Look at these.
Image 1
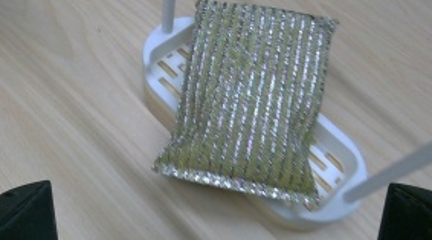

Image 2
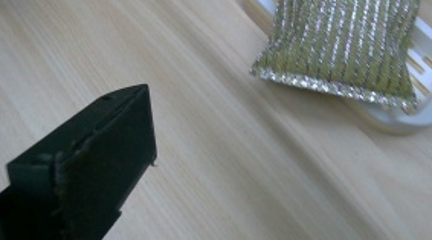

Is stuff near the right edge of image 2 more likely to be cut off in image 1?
no
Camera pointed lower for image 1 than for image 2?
no
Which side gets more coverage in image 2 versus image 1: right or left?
left
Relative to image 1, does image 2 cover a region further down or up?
down
